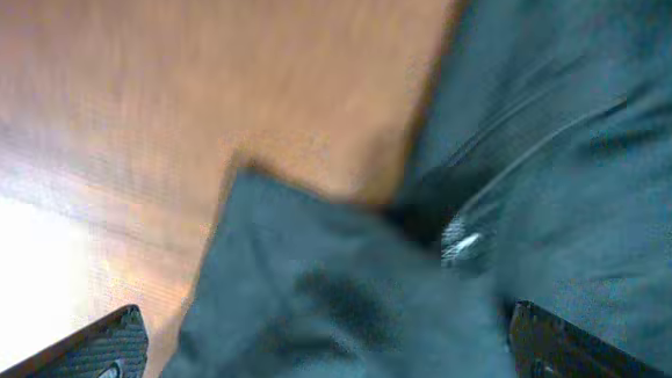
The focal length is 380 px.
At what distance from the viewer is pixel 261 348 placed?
19.5 centimetres

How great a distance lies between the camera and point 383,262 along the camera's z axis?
0.191 m

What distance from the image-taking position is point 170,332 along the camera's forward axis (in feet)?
0.617

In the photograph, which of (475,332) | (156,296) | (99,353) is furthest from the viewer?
(475,332)

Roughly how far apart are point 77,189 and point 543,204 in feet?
0.743

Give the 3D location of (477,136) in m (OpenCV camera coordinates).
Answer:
(0.068, -0.025, 0.182)

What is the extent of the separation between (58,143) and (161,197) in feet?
0.163

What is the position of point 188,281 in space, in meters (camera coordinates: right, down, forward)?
(-0.072, 0.045, 0.183)

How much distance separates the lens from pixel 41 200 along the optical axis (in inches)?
6.63

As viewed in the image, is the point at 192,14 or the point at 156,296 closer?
the point at 192,14

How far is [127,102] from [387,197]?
12.6 centimetres

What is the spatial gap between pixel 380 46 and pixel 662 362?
0.795 ft

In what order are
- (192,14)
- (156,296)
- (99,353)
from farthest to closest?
(156,296), (192,14), (99,353)

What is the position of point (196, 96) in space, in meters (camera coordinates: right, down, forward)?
(-0.062, -0.041, 0.166)

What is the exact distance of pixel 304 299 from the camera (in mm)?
191

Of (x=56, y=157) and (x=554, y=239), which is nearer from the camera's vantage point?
(x=56, y=157)

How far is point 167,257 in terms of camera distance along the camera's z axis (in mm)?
180

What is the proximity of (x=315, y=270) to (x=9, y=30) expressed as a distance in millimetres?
168

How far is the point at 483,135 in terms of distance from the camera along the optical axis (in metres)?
0.182

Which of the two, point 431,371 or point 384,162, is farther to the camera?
point 431,371

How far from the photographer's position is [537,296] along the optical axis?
8.10 inches

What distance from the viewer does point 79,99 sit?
16.1cm

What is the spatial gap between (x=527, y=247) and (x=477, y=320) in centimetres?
4.7
